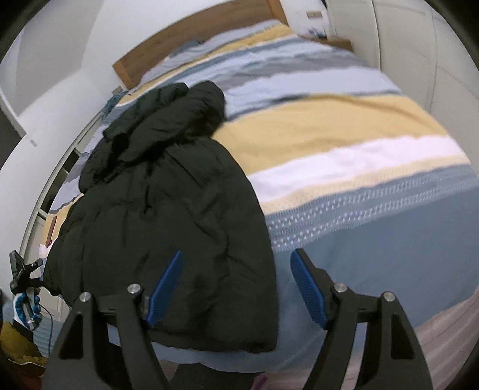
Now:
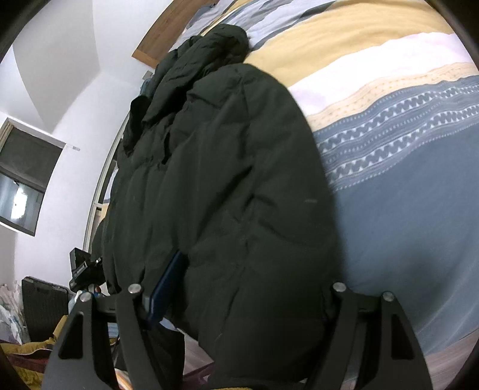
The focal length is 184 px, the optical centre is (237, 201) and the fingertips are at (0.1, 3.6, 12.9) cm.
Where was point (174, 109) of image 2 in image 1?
[150, 157]
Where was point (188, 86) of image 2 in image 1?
[168, 142]
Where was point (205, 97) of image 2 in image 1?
[188, 170]
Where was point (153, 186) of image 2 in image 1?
[135, 228]
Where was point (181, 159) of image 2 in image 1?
[167, 218]
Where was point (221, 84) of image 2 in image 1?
[205, 167]
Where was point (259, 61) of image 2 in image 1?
[230, 139]
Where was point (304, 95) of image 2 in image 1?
[260, 186]
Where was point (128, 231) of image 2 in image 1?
[107, 256]
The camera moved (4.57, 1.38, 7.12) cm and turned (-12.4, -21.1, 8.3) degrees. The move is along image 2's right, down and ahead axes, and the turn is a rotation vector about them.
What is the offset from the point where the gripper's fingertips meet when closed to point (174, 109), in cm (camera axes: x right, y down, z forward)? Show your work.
Match in image 1: (150, 157)
Lens distortion: noticeable, but triangulation still works here
With the camera's turn undone = (150, 157) rotated by (12.4, 21.1, -8.3) degrees = (212, 127)
Parallax in x = 212 - 174 = 38 px
Pixels from centre = 212 - 237 = -25 px
Depth = (focal length × move right - pixels from centre × move ahead) / parallax = (184 × 4.57 - (-25) × 7.12) / 38 = (840.88 - (-178)) / 38 = 1018.88 / 38 = 26.8 cm
Right of the camera ≈ -10.4 cm
Down from the camera ≈ -15.5 cm
Offset = (right, down, depth) - fingertips = (-10.4, -15.5, 26.8) - (0.1, 3.6, 12.9) = (-10.5, -19.1, 13.9) cm
Between the fingers? no
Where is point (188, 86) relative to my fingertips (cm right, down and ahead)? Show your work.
Match in image 1: (168, 142)
Lens distortion: noticeable, but triangulation still works here
With the camera's turn undone = (168, 142) rotated by (12.4, 21.1, -8.3) degrees = (225, 107)
Parallax in x = 225 - 188 = 37 px
Pixels from centre = 225 - 237 = -12 px
Depth = (focal length × move right - pixels from centre × move ahead) / parallax = (184 × 4.57 - (-12) × 7.12) / 37 = (840.88 - (-85.44)) / 37 = 926.32 / 37 = 25.0 cm
Right of the camera ≈ -8.0 cm
Down from the camera ≈ -18.8 cm
Offset = (right, down, depth) - fingertips = (-8.0, -18.8, 25.0) - (0.1, 3.6, 12.9) = (-8.1, -22.4, 12.1) cm
Between the fingers? no
